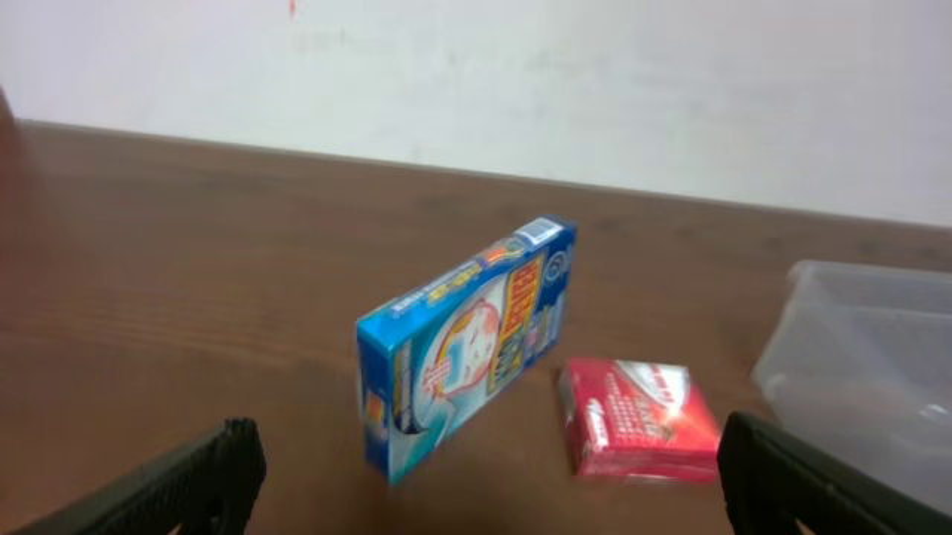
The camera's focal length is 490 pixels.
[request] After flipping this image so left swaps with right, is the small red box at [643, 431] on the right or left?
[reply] left
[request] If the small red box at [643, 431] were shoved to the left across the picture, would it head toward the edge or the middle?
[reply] the middle
